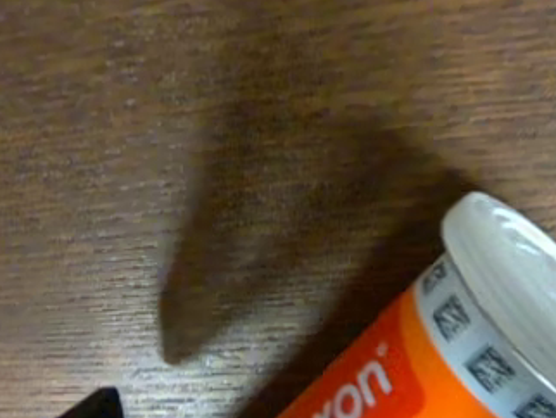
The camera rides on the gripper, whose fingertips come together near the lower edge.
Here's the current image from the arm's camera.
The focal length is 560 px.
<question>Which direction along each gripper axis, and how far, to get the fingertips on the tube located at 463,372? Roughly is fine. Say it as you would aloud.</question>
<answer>Right: two centimetres / up: three centimetres / back: two centimetres.</answer>
